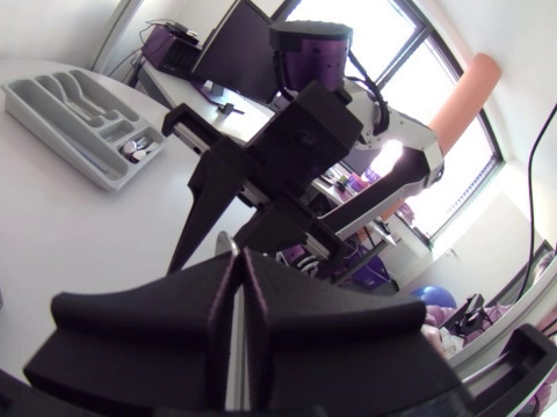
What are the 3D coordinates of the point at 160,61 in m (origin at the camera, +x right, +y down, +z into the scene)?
(-0.555, -0.716, 1.042)

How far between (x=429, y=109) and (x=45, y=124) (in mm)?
3064

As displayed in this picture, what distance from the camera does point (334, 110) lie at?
138mm

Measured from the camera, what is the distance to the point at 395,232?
2.942 meters

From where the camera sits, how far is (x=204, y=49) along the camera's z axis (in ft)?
3.250

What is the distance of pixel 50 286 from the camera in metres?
0.220

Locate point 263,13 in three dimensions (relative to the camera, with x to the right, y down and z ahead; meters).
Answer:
(-0.035, -0.943, 1.022)

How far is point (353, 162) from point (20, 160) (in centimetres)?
194.2

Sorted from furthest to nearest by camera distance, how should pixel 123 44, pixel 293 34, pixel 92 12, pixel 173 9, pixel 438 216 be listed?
pixel 438 216 → pixel 173 9 → pixel 123 44 → pixel 92 12 → pixel 293 34

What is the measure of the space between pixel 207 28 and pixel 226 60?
37.25 inches

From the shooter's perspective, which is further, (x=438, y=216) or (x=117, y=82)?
(x=438, y=216)

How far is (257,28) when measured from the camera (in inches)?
42.31

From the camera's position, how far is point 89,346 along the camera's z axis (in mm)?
33

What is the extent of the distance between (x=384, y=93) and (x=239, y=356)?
2590mm

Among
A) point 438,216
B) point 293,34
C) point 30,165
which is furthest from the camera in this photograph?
point 438,216

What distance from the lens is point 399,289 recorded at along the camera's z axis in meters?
3.214

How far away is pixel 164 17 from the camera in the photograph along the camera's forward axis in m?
1.391

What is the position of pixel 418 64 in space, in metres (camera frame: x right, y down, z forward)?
(1.496, -1.408, 2.122)

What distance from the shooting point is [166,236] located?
0.433 meters

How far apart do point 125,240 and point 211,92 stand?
4.010ft

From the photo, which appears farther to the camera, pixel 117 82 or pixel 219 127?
pixel 219 127

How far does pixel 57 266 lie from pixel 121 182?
0.196 meters

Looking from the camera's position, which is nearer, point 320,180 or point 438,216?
point 320,180
